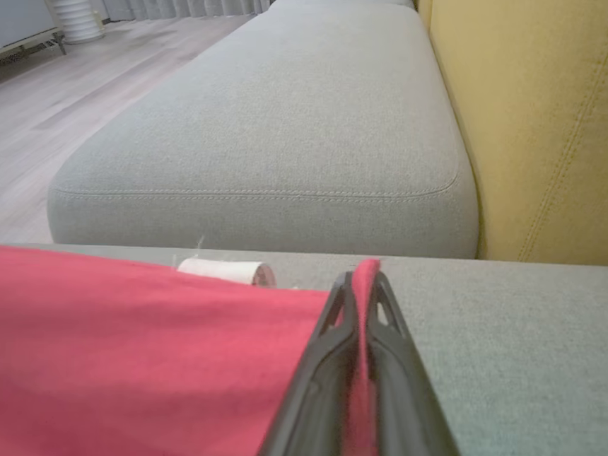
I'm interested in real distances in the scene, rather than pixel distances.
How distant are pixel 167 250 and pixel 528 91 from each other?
14.07 inches

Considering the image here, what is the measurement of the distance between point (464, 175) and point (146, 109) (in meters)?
0.46

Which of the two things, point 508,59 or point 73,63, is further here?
point 73,63

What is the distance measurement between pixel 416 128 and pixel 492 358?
0.35 meters

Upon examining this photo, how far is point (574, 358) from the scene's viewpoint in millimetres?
164

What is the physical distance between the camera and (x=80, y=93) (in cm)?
191.6

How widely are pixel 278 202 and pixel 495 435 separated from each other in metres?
0.31

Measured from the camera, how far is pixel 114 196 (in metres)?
0.45

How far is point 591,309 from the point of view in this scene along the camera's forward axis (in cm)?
19.4

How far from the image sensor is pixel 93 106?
1.75 metres

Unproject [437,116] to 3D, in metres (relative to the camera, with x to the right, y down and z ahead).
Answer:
(0.192, -0.161, 0.489)

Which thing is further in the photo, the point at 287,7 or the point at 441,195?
the point at 287,7

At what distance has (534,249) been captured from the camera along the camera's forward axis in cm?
32.5

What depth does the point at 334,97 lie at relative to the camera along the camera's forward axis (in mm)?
519

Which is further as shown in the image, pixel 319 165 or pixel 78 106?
pixel 78 106

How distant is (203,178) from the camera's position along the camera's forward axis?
428 millimetres

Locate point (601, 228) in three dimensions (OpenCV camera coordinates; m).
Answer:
(0.267, -0.002, 0.276)
